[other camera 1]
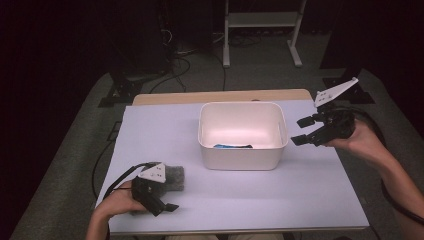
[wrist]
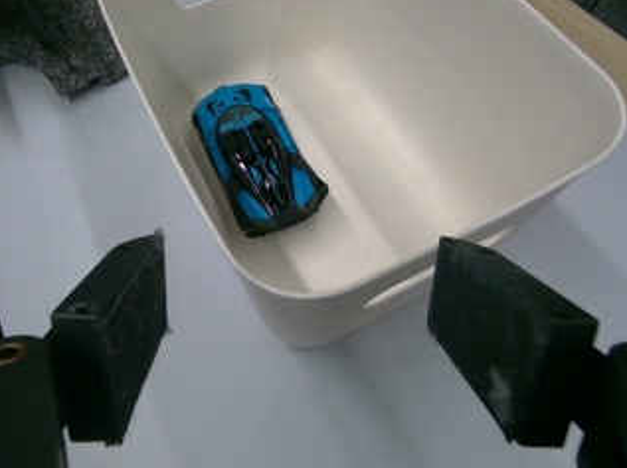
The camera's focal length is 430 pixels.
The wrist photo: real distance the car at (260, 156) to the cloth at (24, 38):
25.6 cm.
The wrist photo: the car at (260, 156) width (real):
6.3 cm.
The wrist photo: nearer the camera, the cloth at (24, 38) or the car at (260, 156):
The car.
